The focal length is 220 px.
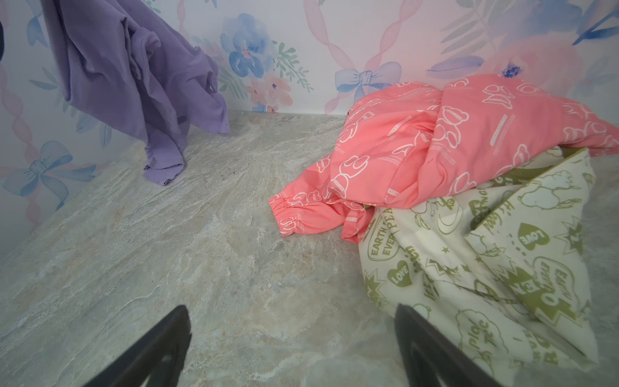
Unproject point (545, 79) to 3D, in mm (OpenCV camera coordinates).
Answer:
(443, -187, 380)

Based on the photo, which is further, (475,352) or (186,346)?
(475,352)

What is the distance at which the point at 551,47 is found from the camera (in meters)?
0.352

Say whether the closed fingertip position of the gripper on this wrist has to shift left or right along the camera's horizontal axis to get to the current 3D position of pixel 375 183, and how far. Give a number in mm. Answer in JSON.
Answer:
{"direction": "right", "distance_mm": 99}

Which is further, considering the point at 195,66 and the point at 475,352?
the point at 195,66

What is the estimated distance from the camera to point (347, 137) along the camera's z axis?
321mm

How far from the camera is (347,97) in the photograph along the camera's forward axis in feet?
1.768

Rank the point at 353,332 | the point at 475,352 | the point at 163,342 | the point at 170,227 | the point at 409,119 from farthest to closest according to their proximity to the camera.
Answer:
the point at 170,227
the point at 409,119
the point at 353,332
the point at 475,352
the point at 163,342

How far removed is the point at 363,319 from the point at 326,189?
16.9 centimetres

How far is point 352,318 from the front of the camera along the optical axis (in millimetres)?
277

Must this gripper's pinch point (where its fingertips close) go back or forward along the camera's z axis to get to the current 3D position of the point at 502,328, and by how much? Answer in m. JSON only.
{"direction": "forward", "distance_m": 0.088}

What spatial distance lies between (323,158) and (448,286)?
317 millimetres

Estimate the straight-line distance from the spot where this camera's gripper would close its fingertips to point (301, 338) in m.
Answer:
0.218

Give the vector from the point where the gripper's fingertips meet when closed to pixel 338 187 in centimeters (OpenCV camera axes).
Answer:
(6.1, -5.7, 19.6)

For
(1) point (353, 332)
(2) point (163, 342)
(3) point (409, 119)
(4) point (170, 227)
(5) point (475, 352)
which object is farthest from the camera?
(4) point (170, 227)

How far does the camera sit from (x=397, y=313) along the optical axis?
0.309 feet

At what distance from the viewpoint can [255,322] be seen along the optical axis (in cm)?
29.6

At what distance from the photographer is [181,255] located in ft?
1.265

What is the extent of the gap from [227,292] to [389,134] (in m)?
0.320

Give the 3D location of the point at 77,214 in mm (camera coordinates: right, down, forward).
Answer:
(-510, 48, 510)

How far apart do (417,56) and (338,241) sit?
37.8 cm

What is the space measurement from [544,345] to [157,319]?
0.439 metres

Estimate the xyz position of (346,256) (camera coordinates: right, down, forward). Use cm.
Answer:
(8.0, 9.0, 32.8)

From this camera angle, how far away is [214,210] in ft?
1.431

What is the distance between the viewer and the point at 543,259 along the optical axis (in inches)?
8.41

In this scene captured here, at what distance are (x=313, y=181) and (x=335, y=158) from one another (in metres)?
0.099

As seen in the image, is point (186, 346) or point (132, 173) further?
point (132, 173)
